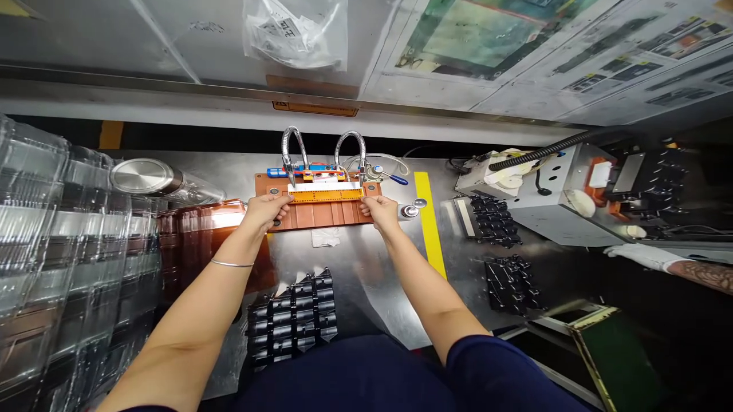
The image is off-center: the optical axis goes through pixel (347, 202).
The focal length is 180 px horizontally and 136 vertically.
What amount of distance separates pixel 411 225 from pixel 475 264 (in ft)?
0.917

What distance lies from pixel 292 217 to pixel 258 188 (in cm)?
14.1

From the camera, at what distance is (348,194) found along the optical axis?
1.348 ft

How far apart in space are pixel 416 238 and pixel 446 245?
9.6 centimetres

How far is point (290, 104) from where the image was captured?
30.7 centimetres

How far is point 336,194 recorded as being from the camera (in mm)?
404

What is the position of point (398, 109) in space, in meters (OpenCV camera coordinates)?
(0.094, -0.226, 0.329)

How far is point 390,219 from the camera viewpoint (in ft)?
1.176

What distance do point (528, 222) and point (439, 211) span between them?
11.21 inches

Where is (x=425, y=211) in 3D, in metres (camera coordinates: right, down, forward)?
(0.246, 0.037, 0.566)

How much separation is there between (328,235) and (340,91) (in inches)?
15.05

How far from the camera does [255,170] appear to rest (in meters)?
0.486

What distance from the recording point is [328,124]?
0.366m

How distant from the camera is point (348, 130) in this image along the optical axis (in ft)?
1.257

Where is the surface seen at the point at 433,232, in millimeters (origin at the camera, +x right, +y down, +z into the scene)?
(266, 119, 556)

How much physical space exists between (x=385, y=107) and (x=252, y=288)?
590 millimetres

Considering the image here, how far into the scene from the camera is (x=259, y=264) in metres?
0.438

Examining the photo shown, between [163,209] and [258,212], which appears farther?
[163,209]

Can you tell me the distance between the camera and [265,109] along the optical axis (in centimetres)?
31.4
